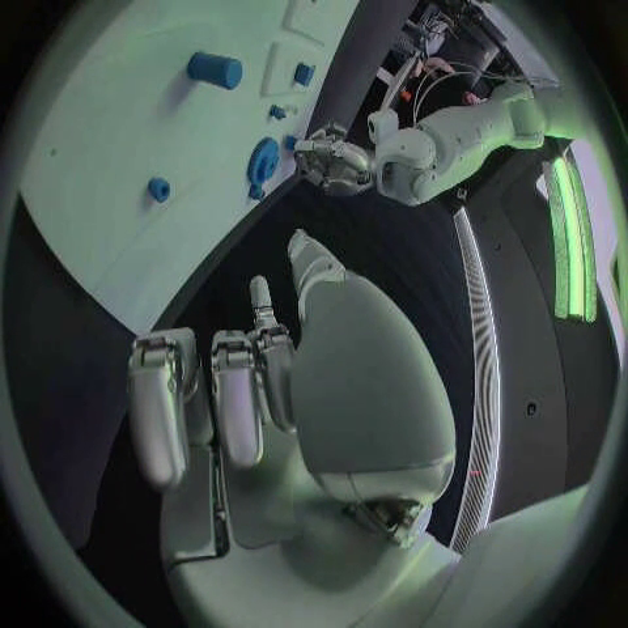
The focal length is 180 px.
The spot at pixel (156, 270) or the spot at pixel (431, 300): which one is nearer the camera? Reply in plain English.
the spot at pixel (156, 270)

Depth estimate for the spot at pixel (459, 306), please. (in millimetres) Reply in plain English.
The camera is 1183 millimetres from the spot at pixel (459, 306).

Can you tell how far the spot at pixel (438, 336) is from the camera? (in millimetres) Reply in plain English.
About 984 millimetres from the camera.

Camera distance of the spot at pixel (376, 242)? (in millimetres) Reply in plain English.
Maybe 989 millimetres.

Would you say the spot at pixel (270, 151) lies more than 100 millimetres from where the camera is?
yes

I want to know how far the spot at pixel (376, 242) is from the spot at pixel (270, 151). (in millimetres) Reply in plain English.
Straight line: 924 millimetres.

